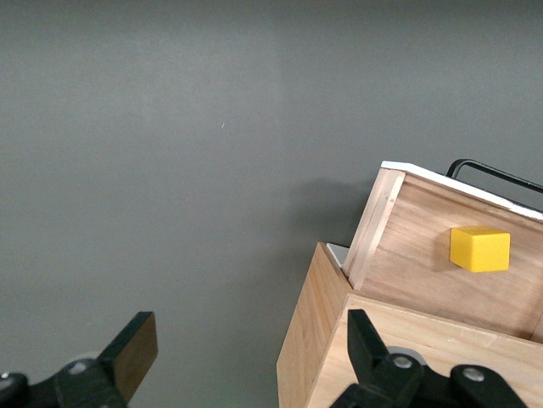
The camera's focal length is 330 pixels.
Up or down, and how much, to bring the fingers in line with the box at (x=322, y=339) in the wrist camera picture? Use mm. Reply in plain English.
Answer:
I'd say 126 mm down.
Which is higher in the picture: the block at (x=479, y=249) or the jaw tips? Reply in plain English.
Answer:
In the picture, the block at (x=479, y=249) appears higher than the jaw tips.
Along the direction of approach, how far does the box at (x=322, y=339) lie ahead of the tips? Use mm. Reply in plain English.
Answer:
Roughly 240 mm ahead of the tips.
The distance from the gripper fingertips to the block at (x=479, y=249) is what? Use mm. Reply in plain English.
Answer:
roughly 362 mm
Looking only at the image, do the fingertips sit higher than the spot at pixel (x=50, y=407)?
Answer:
Yes.
